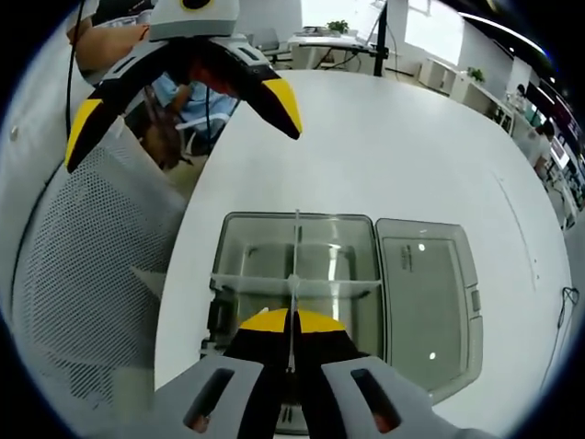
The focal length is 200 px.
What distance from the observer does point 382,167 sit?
239mm

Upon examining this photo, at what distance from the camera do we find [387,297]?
0.124 m

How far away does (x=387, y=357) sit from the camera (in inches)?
3.89

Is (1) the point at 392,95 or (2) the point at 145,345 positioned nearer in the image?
(2) the point at 145,345

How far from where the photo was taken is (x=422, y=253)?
0.143 m

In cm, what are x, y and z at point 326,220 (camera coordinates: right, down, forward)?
(2.6, 0.1, 14.6)

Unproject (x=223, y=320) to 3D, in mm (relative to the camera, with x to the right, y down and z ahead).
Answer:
(-49, 71, 118)

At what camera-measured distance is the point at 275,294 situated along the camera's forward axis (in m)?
0.155

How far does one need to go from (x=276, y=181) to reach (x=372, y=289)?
16.1cm

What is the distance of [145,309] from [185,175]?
4.646 feet

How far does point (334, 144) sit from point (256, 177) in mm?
124

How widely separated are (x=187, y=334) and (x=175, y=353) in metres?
0.027

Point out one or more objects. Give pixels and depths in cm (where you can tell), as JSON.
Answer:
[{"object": "box", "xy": [425, 293], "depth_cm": 12.5}, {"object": "mesh chair", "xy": [81, 275]}, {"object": "thin clear divider", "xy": [296, 245]}]

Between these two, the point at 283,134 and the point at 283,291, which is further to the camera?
the point at 283,134

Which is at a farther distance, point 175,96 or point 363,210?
point 175,96

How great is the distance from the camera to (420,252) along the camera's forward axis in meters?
0.144

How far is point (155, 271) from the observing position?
0.175m

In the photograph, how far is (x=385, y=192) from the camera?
0.215 m
